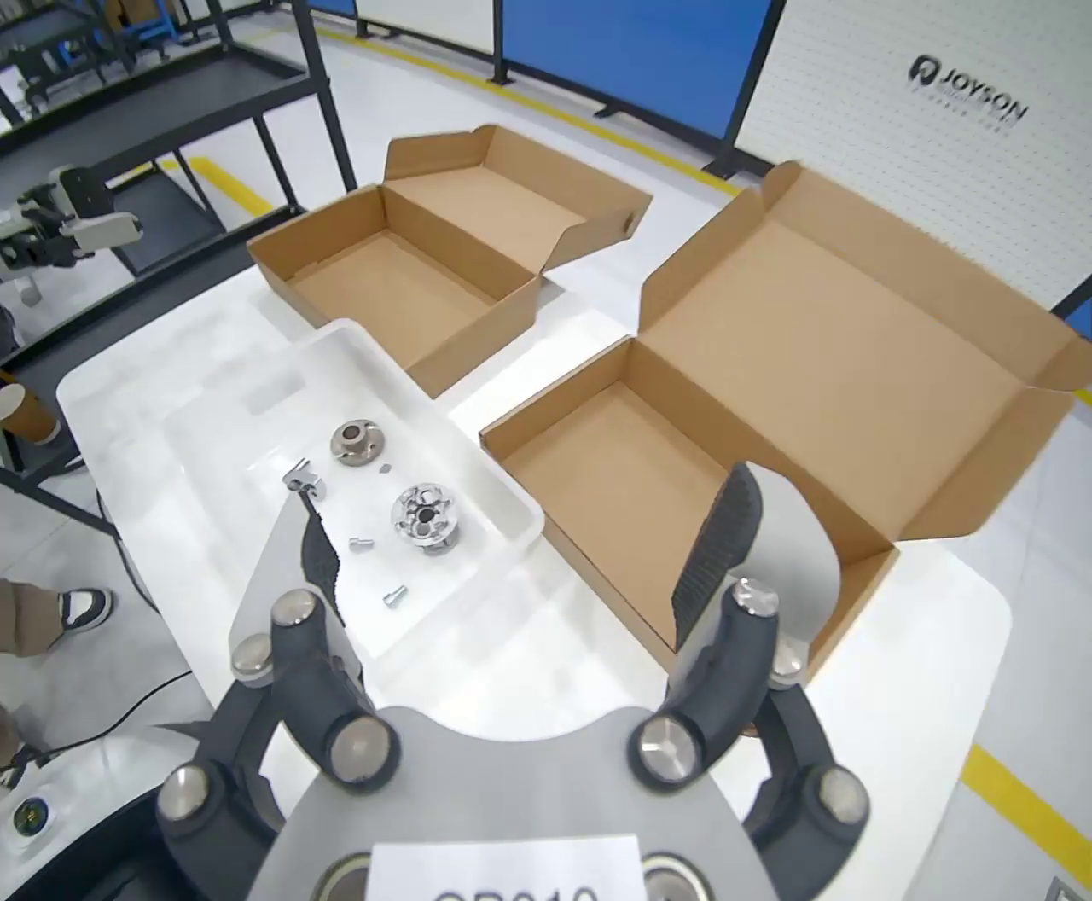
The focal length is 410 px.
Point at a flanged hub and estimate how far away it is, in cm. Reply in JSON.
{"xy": [358, 444], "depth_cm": 42.2}
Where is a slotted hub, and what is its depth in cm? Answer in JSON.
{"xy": [426, 515], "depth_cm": 36.3}
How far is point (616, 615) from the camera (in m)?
0.363
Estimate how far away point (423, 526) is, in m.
0.356
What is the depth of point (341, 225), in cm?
58.1
